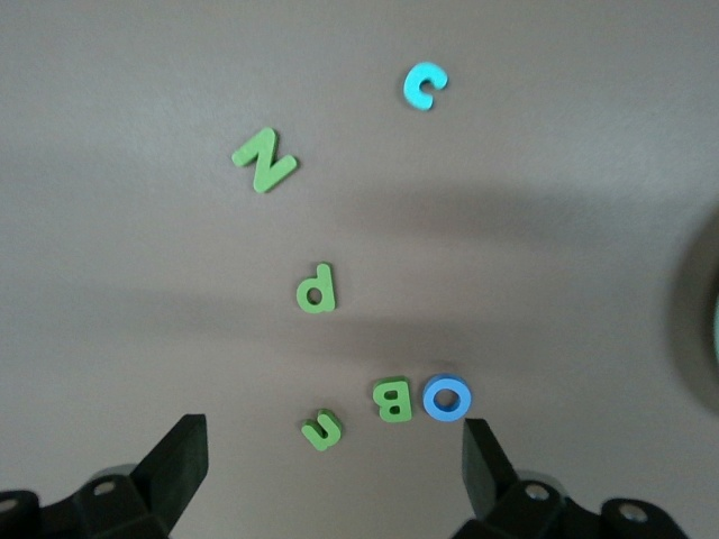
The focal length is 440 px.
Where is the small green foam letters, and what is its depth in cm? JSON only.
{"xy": [319, 289], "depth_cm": 28.4}
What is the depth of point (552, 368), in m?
0.30
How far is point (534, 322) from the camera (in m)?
0.29
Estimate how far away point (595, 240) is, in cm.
28.2
